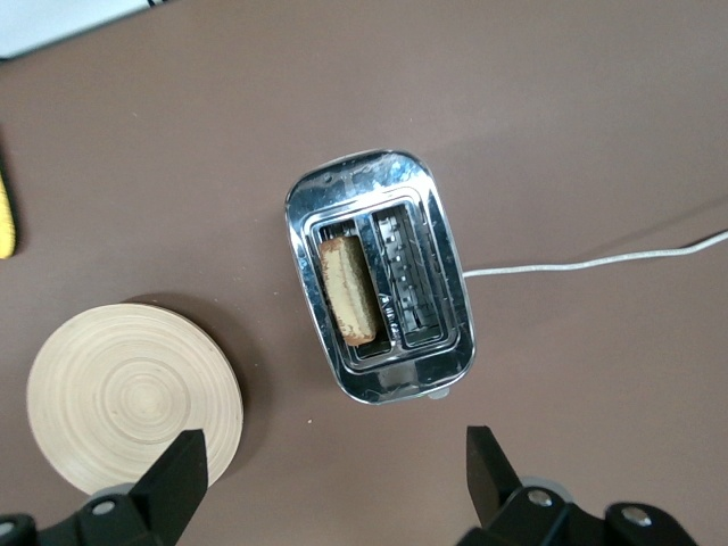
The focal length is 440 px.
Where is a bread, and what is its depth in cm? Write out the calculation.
Position in the image: (347, 290)
Edges: (333, 236), (364, 343)
Size in pixels = √((364 − 333)² + (343 − 236)²) = 111 px
Physical size ≈ 10.5 cm
Distance from the camera = focal length × physical size ÷ size in pixels = 440 × 10.5 ÷ 111 = 41.6 cm
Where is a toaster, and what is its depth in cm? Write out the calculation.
Position in the image: (446, 302)
Edges: (348, 157), (415, 396)
Size in pixels = √((415 − 348)² + (396 − 157)²) = 248 px
Physical size ≈ 24.6 cm
Distance from the camera = focal length × physical size ÷ size in pixels = 440 × 24.6 ÷ 248 = 43.6 cm
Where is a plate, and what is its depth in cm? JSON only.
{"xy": [131, 398], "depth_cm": 62.6}
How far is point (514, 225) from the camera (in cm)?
59.3
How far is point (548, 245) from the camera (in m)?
0.596
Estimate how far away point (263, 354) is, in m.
0.636
